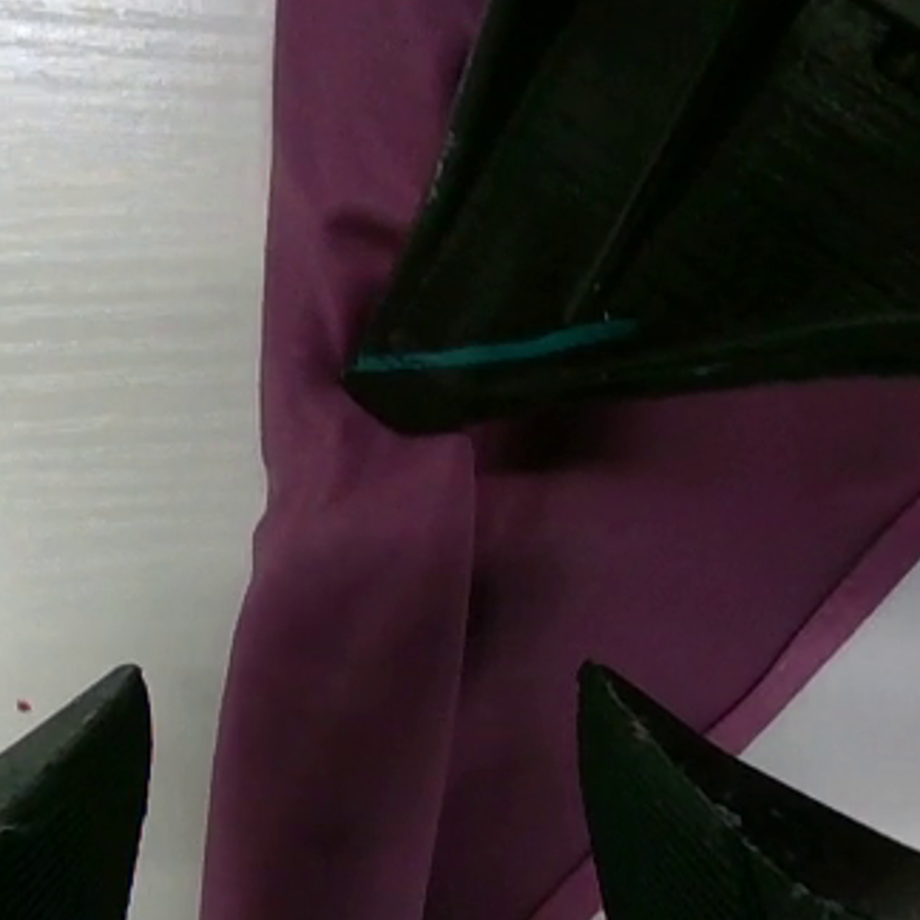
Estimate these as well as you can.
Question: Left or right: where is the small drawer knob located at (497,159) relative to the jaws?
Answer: This photo doesn't show any small drawer knob.

Question: How far should the end effector advance along its axis to be level with the thin teal strip? In mm, please.
Answer: 27 mm more.

